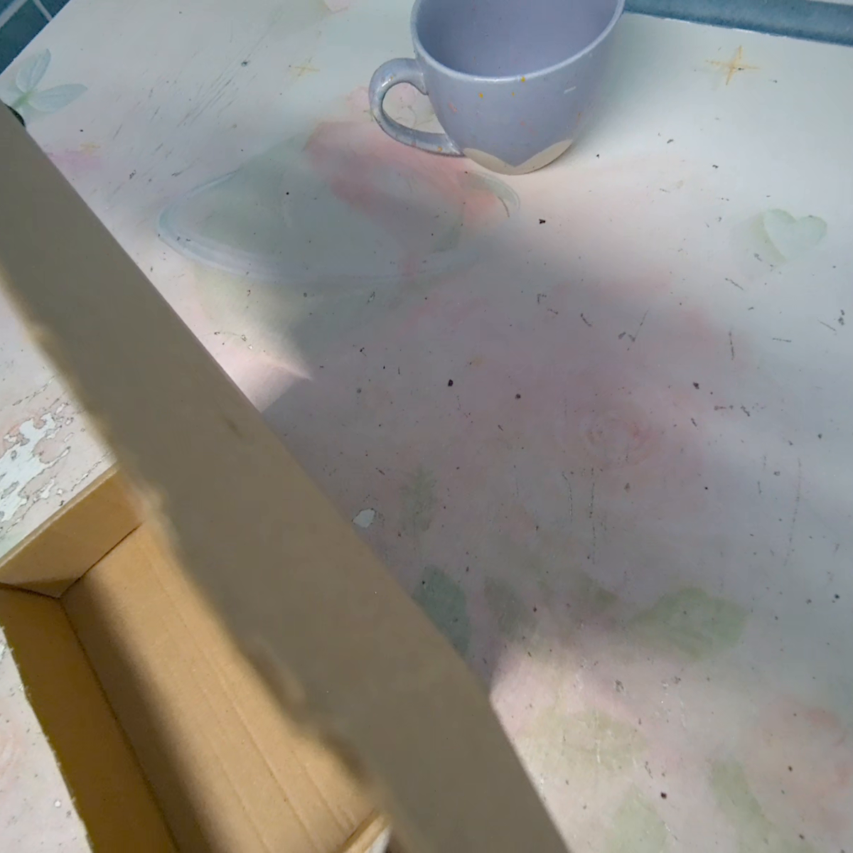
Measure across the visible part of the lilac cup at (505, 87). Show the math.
True span ≈ 13.1 cm
Opposite edges: (369, 87), (599, 87)
Apparent span = 599 − 369 = 230 px
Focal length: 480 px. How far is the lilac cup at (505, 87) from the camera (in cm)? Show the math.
Depth = focal length × true span / apparent span = 480 × 13.1 / 230 = 27.3 cm
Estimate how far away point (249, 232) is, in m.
0.35
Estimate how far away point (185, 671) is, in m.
0.25
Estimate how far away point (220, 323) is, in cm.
33.0
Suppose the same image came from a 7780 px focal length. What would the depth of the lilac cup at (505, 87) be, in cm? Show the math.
Depth = focal length × true span / apparent span = 7780 × 13.1 / 230 = 443.1 cm
